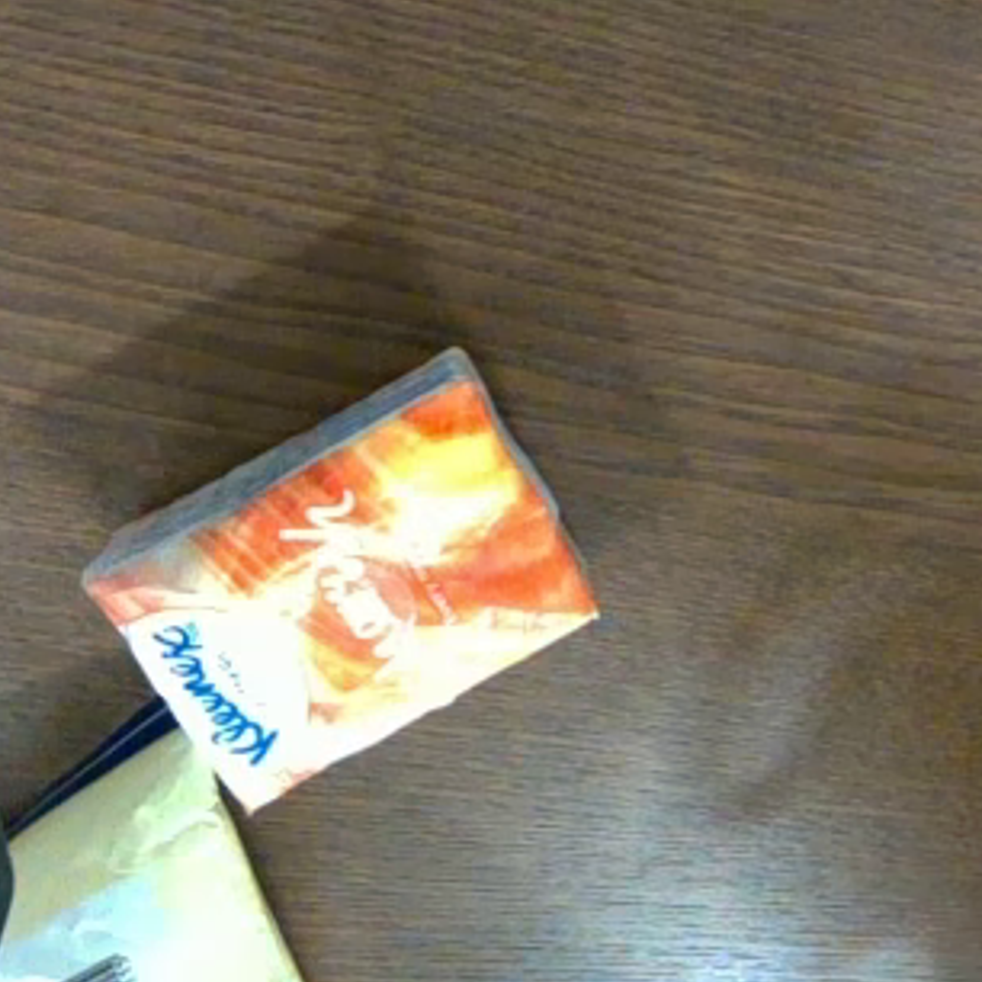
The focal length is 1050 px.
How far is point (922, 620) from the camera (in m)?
0.221
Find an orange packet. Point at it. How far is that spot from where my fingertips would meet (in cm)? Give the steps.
Where the fingertips would meet: pixel (514, 830), depth ≈ 9.5 cm
Orange packet: pixel (354, 576), depth ≈ 17.3 cm
Forward = object depth - fingertip depth = 17.3 - 9.5 = 7.8 cm
Right of the fingertips ≈ -2.7 cm
Down from the fingertips ≈ -1.5 cm
Total distance = √(forward² + right² + down²) = √(7.8² + (-2.7)² + (-1.5)²) = 8.4 cm
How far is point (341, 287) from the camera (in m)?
0.193
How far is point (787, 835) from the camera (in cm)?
22.9
